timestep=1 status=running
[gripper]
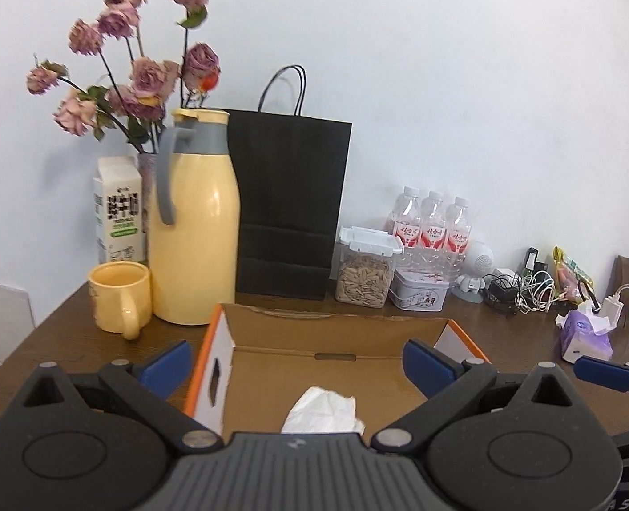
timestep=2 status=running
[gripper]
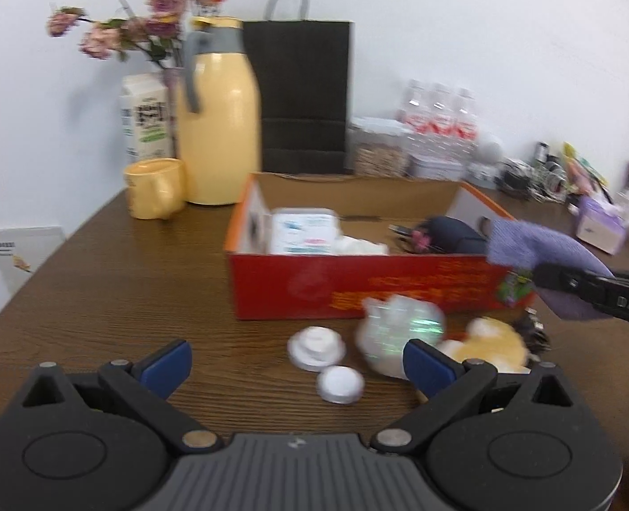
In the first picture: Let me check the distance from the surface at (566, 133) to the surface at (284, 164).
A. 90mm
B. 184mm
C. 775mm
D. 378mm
C. 775mm
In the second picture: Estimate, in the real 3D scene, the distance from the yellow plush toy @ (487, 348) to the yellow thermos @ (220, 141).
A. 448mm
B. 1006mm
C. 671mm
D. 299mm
A. 448mm
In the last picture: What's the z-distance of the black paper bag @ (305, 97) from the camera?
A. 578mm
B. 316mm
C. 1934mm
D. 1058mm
A. 578mm
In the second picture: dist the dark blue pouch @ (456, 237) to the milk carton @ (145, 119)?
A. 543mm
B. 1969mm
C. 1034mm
A. 543mm
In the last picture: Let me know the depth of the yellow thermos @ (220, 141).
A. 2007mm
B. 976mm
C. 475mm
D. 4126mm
C. 475mm
